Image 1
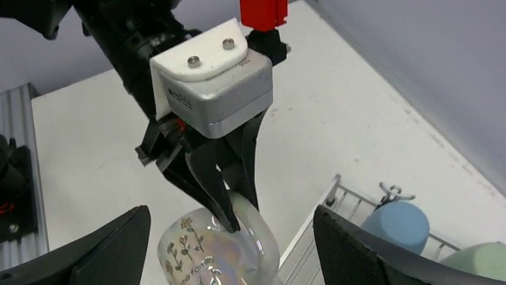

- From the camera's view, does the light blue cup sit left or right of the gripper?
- right
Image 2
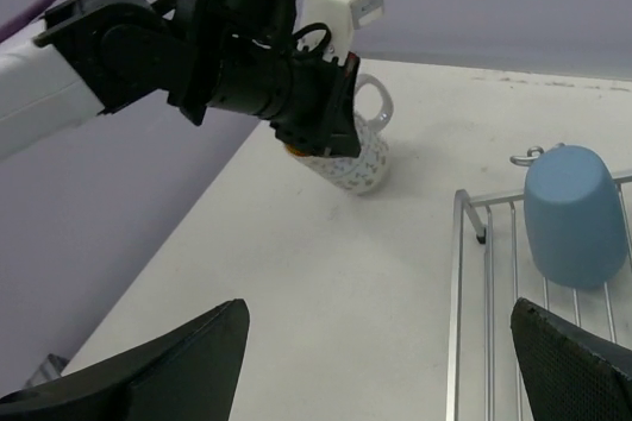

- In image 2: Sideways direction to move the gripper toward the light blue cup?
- right
